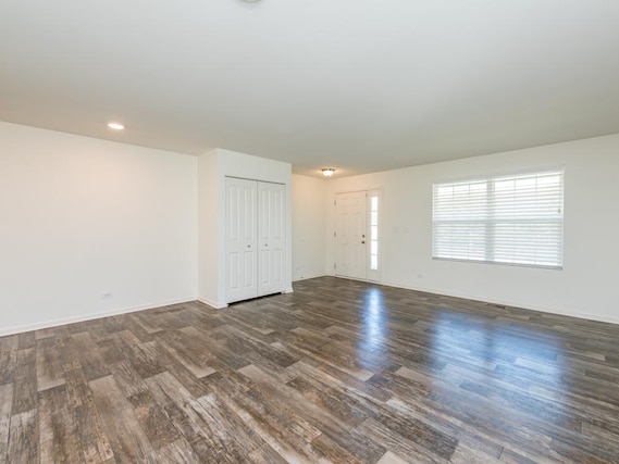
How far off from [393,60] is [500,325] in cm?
367

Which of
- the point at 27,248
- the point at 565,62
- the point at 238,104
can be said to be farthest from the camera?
the point at 27,248

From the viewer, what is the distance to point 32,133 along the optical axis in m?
3.72

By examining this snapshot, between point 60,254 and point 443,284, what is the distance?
20.9 feet

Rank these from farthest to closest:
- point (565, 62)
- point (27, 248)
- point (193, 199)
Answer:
point (193, 199) → point (27, 248) → point (565, 62)

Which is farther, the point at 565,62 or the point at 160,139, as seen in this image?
the point at 160,139

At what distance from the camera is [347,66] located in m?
2.24

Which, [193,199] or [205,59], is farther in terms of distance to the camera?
[193,199]

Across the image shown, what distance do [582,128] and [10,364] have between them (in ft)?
23.3

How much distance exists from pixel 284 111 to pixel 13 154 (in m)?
3.54

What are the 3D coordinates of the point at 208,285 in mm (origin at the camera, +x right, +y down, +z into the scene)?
(-1780, 941, 4975)

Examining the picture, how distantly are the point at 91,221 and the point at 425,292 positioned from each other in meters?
5.94

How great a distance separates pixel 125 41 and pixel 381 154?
3943 millimetres

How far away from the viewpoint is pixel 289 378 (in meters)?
2.52

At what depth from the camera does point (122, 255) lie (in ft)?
14.6

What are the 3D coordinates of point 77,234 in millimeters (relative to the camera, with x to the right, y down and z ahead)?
(-3321, 32, 4075)

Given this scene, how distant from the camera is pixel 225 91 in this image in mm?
2693

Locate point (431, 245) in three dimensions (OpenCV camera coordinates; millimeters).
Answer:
(2497, 268, 5711)

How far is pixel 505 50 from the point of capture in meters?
2.01

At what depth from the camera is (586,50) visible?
1995mm

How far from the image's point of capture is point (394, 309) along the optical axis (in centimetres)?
458

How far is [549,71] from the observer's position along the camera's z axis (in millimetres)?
2275

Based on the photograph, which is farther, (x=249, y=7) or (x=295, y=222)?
(x=295, y=222)
